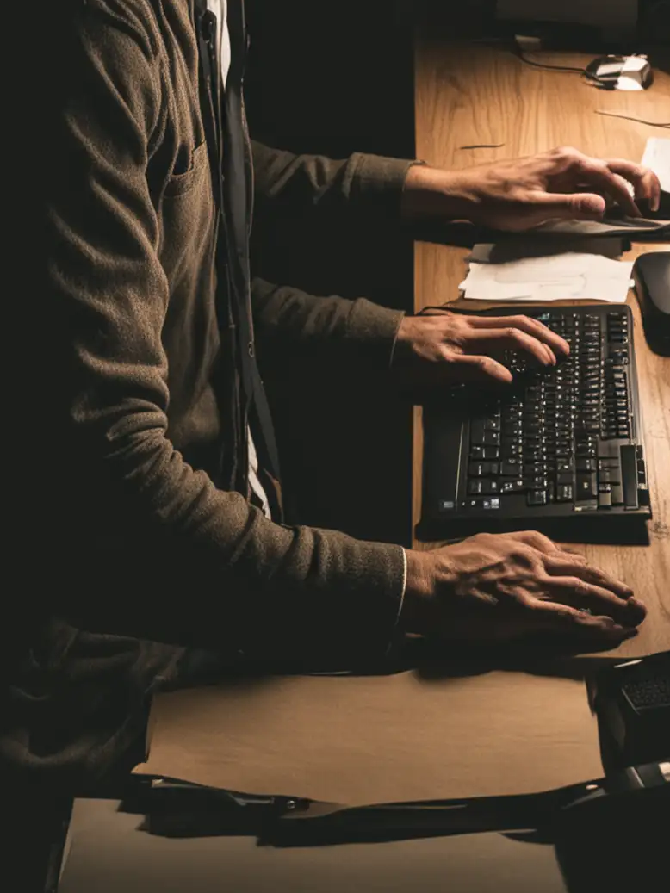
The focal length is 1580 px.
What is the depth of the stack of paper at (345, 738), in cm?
111.6
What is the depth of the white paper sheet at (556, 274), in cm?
172.2
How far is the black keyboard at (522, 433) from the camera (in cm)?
140.1
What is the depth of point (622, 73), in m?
2.21
